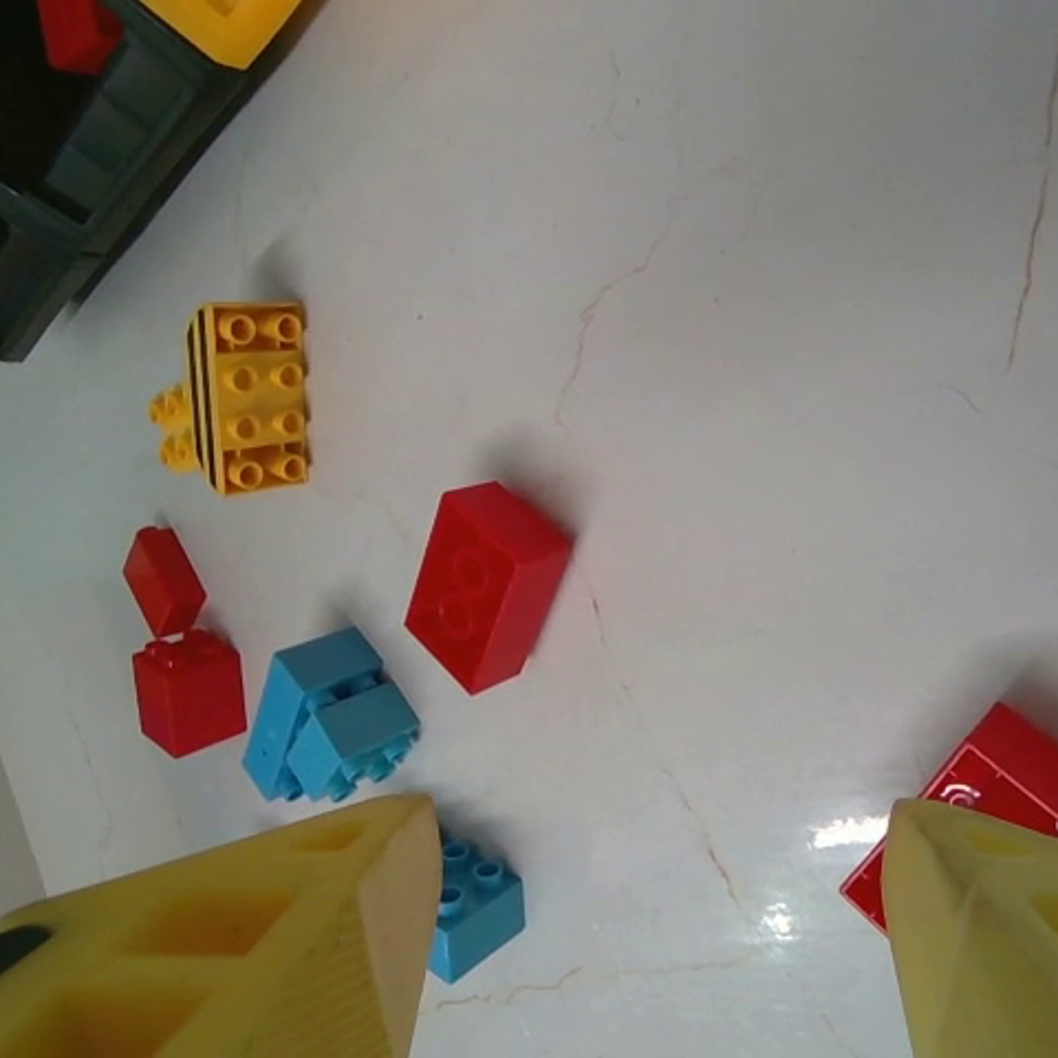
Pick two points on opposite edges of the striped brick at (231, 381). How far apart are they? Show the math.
Real size: about 6.2 cm
Edge pixels: (229, 302), (234, 494)
Size in pixels = sqrt((234 - 229)^2 + (494 - 302)^2) = 192 px
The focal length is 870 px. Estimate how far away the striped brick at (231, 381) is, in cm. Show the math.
Distance = focal length * real size / size in pixels = 870 * 6.2 / 192 = 28.1 cm
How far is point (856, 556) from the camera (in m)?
0.18
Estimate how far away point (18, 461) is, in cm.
50.0
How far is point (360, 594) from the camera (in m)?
0.30
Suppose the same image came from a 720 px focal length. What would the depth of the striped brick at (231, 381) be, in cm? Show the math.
Distance = focal length * real size / size in pixels = 720 * 6.2 / 192 = 23.2 cm
